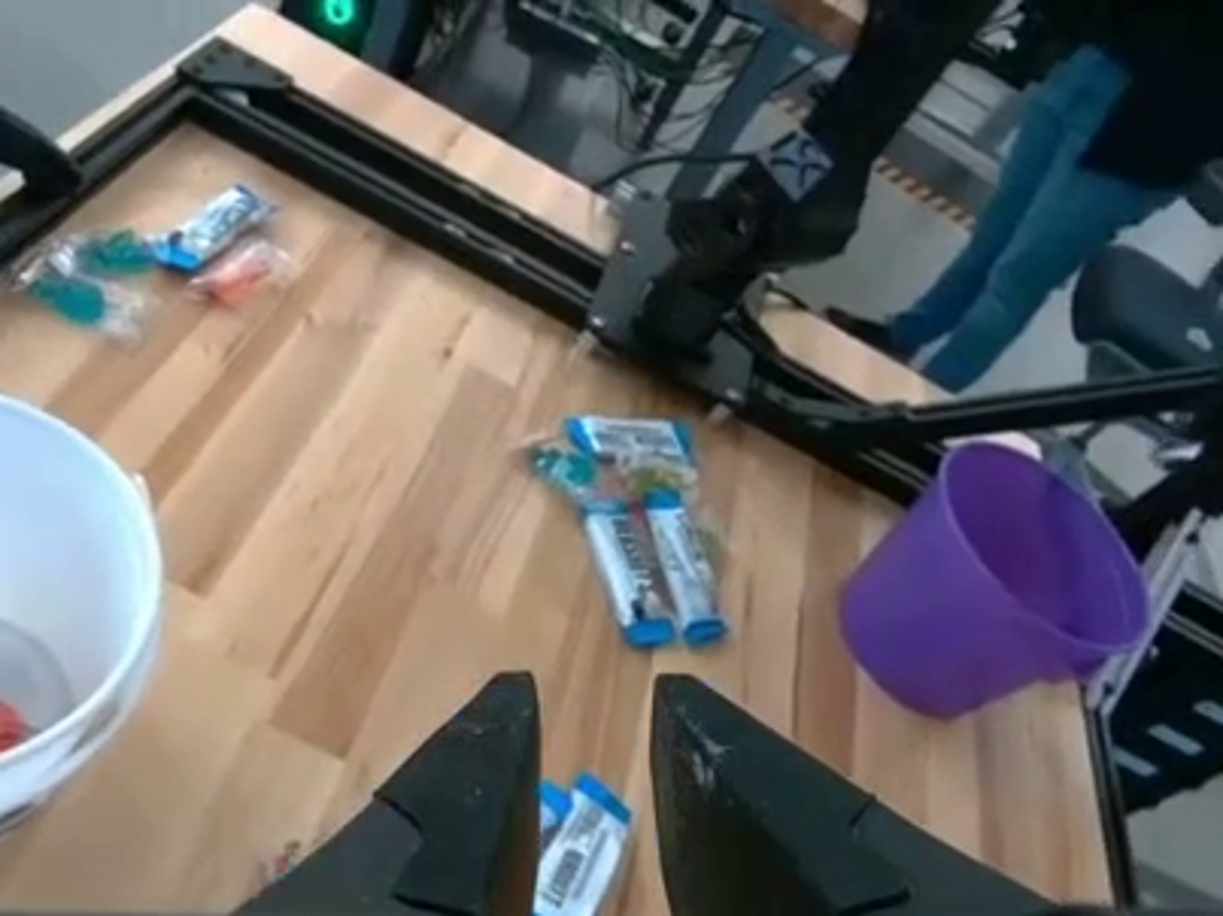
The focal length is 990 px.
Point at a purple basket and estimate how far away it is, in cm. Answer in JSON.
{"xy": [996, 596], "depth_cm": 52.4}
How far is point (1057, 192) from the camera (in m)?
1.71
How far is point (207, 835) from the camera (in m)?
0.40
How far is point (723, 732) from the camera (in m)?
0.09
